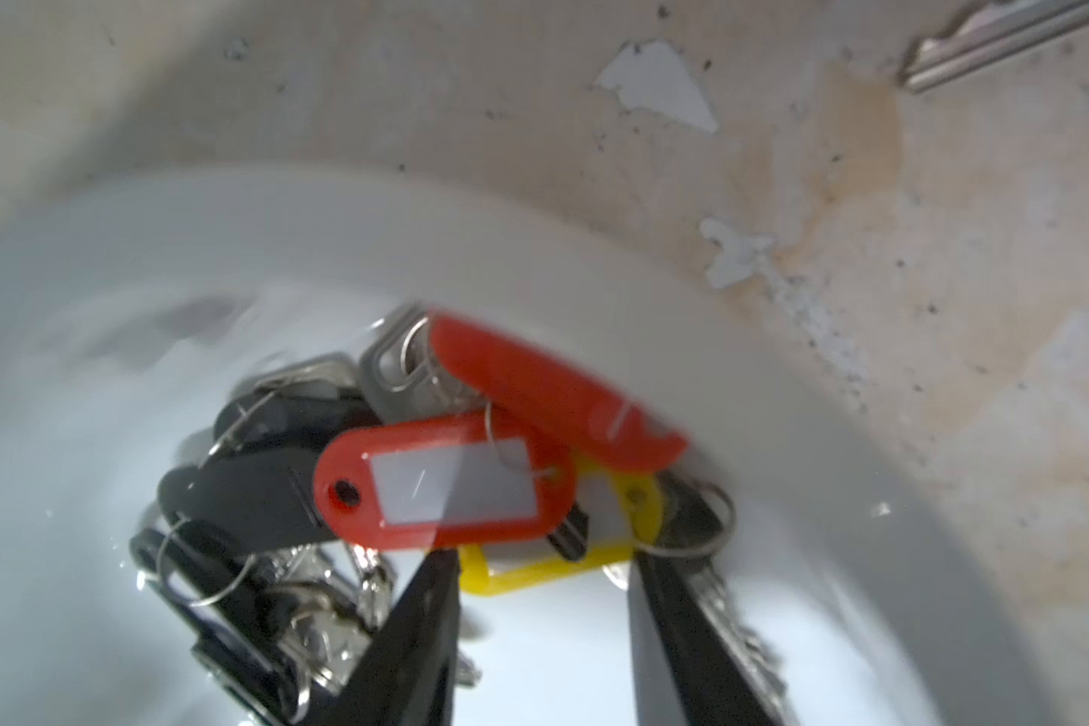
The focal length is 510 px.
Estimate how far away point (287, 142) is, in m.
0.096
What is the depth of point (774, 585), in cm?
9.9
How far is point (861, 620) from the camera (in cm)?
9.7
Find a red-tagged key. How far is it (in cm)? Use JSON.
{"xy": [413, 483], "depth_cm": 9.3}
